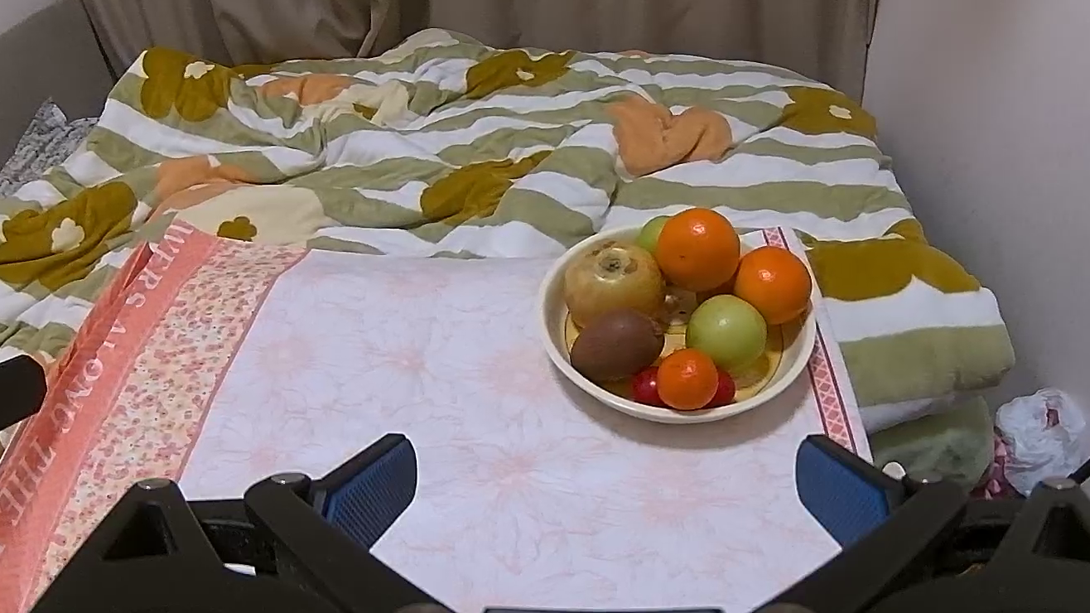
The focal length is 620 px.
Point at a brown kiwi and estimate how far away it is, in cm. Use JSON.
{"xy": [614, 345], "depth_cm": 39.3}
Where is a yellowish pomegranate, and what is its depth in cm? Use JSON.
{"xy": [614, 281], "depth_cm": 42.3}
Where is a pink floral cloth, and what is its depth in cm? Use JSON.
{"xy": [461, 399], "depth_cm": 41.9}
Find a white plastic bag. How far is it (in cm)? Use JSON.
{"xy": [1037, 428], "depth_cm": 68.3}
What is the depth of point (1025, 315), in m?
0.80
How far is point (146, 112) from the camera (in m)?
0.99
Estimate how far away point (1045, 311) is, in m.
0.74
